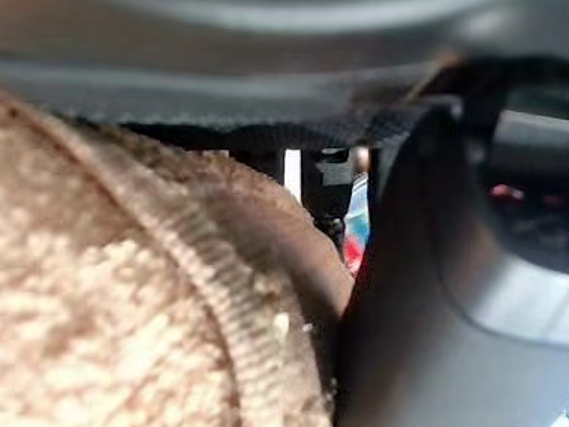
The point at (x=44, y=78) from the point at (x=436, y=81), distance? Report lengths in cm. The direct distance between the point at (x=44, y=78) and the point at (x=436, y=81) works out to 4.9 cm.
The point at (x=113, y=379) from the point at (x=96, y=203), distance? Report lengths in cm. The direct distance between the point at (x=113, y=379) and the point at (x=96, y=203) works out to 2.4 cm.
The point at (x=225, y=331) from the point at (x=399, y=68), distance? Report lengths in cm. The direct distance between the point at (x=225, y=331) and the point at (x=399, y=68) works out to 4.3 cm.
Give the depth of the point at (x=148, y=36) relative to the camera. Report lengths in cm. In this image, the depth of the point at (x=148, y=36) is roughly 5.7 cm.
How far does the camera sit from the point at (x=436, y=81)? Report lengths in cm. The camera depth at the point at (x=436, y=81) is 5.9 cm.
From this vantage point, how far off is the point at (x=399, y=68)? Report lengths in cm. The point at (x=399, y=68) lies at roughly 5.9 cm from the camera.
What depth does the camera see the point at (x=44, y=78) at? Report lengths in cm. The camera depth at the point at (x=44, y=78) is 6.1 cm.
